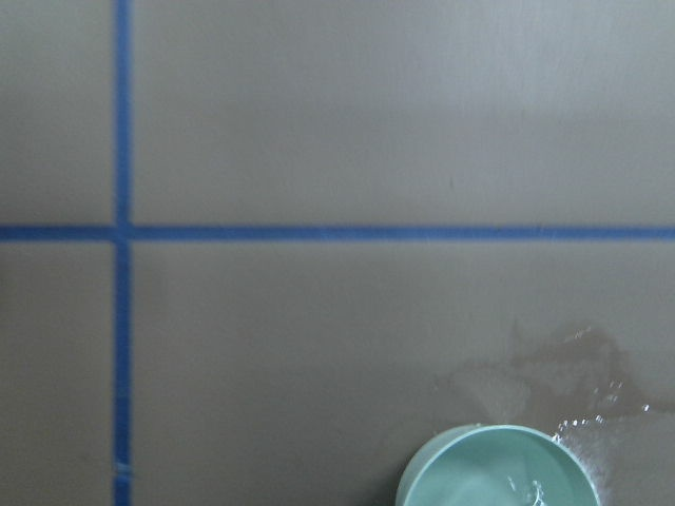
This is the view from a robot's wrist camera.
<question>Of the two, point (561, 89) and point (129, 377), which is closest to the camera?
A: point (561, 89) B: point (129, 377)</question>
<answer>B</answer>
<question>Checking: how far is point (244, 415) from point (232, 355)?
A: 0.112 m B: 0.036 m C: 0.064 m</question>
<answer>B</answer>
<question>What's the distance between point (303, 349) and point (129, 377)?
A: 0.462 m B: 0.217 m C: 0.048 m D: 0.102 m</question>
<answer>D</answer>
<question>Using depth, how far is point (42, 112) from point (561, 89)?
A: 0.164 m B: 0.337 m</question>
<answer>B</answer>
<question>How far from the camera would you say point (244, 415) is?
A: 0.095 m B: 0.292 m C: 0.166 m D: 0.054 m</question>
<answer>B</answer>
<question>Report the depth value at point (42, 112).
A: 0.607 m B: 0.288 m</question>
<answer>B</answer>
